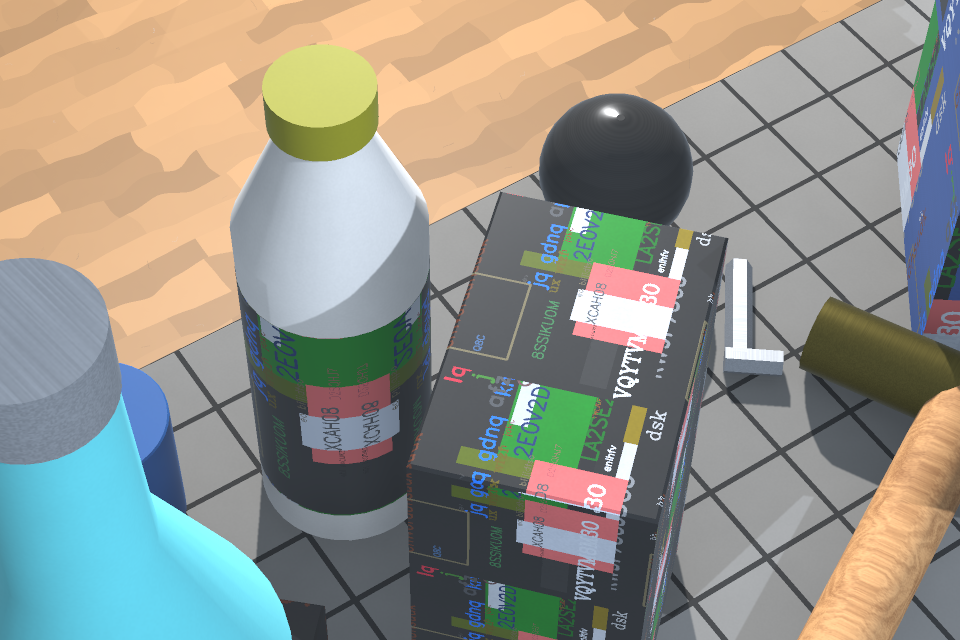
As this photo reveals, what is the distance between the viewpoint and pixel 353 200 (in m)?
0.551

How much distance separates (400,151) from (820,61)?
0.817m

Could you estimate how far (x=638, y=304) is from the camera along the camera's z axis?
0.523 meters

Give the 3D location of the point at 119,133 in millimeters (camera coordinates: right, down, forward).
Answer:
(-279, -144, 1598)

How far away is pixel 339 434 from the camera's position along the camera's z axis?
61.5cm

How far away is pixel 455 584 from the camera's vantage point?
0.530 metres

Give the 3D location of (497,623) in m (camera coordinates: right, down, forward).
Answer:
(0.005, 0.079, 0.540)

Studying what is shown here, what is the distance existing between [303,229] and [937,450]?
0.227 meters

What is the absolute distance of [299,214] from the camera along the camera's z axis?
0.552 m

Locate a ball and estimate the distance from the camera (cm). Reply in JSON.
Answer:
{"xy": [618, 159], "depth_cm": 69.7}

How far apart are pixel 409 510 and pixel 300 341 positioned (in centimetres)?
9.0

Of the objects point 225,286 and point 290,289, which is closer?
point 290,289

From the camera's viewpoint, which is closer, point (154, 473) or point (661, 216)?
point (154, 473)

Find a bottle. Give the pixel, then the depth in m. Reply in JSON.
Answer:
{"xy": [333, 299], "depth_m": 0.563}

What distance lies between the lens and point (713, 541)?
2.176 feet

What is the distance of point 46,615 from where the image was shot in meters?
0.376

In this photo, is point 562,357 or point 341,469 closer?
point 562,357

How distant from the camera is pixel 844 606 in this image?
62.0cm

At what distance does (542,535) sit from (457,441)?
31mm
